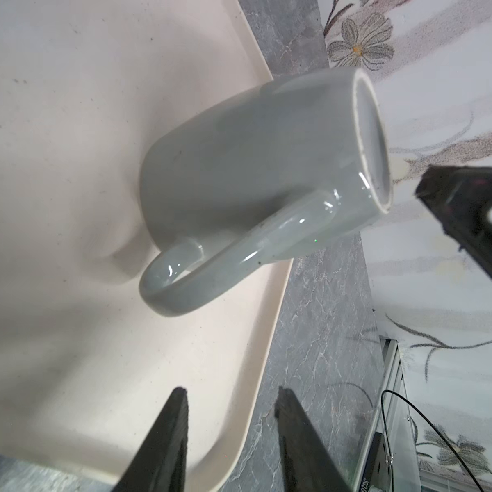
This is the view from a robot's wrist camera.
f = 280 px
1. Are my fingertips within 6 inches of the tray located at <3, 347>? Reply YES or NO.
YES
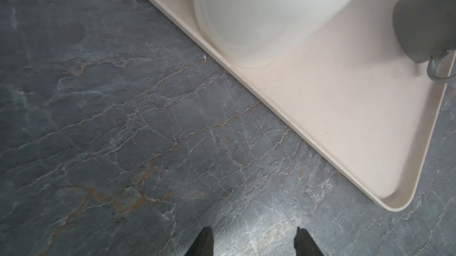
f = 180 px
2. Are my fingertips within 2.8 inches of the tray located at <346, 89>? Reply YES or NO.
NO
